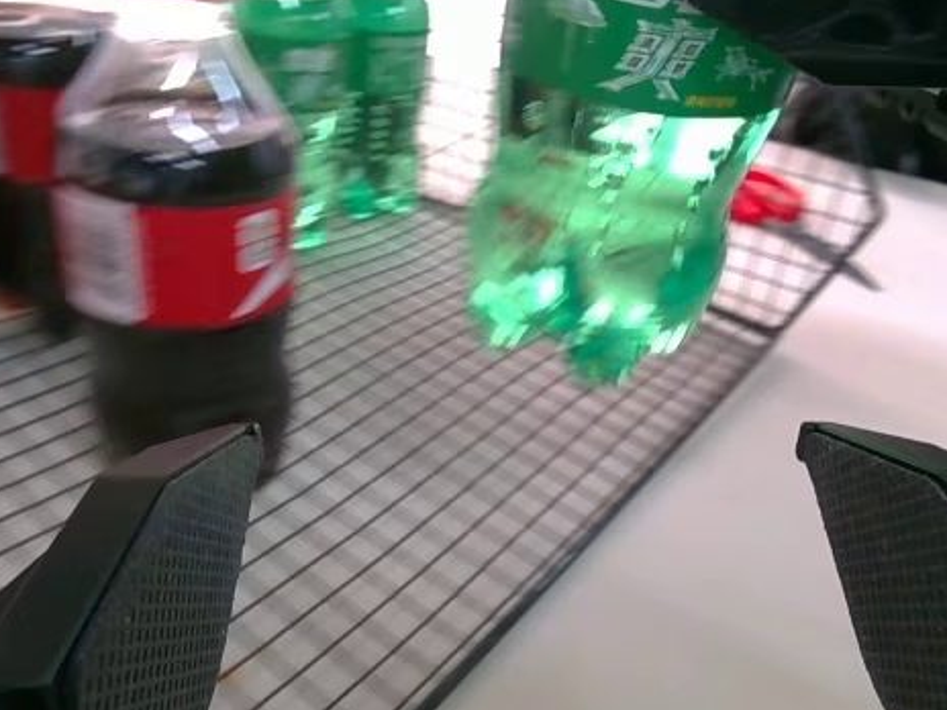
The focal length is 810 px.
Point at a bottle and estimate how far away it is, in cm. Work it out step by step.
Location: (178, 143)
Edges: (60, 187), (294, 194)
Apparent span = √((294 − 60)² + (194 − 187)²) = 234 px
True span ≈ 5.7 cm
Distance = focal length × true span / apparent span = 810 × 5.7 / 234 = 19.7 cm
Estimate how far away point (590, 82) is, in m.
0.154
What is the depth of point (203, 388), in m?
0.220
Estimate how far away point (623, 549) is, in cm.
25.7
